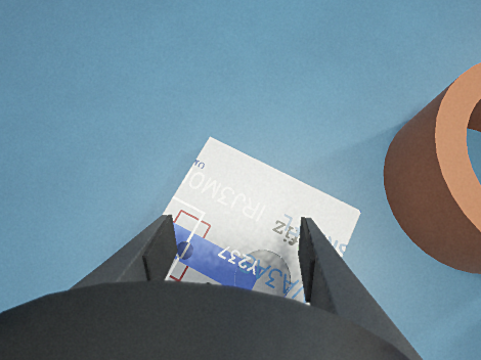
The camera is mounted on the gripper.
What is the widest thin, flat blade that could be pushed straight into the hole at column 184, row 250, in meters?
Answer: roughly 0.01 metres
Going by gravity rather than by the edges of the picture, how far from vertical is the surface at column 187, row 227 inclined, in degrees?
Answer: roughly 90°
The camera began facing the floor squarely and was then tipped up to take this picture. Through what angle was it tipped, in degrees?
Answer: roughly 17°
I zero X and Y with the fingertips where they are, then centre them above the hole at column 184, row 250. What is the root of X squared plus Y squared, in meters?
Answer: roughly 0.03 metres
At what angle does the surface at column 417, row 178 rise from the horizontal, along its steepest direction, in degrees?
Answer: roughly 90°
